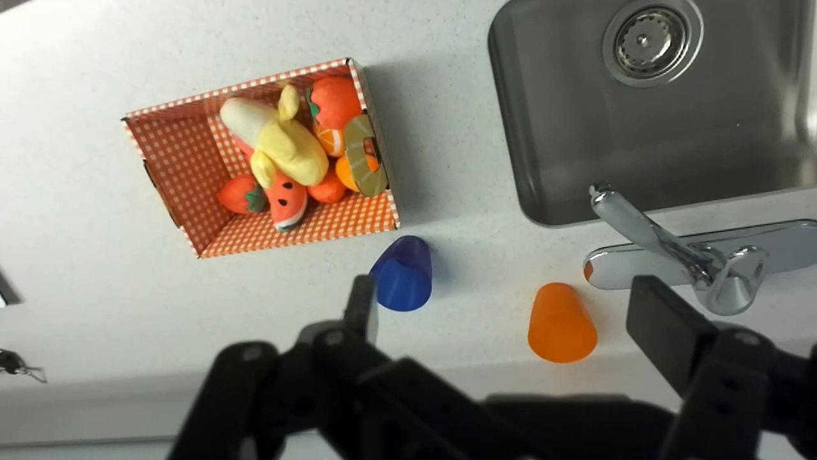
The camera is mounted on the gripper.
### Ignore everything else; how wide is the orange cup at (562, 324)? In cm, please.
About 7.3 centimetres across.

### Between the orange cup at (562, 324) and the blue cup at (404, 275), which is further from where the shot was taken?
The blue cup, by depth.

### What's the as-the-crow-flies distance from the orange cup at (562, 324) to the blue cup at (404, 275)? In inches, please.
About 8.2 inches, straight-line.

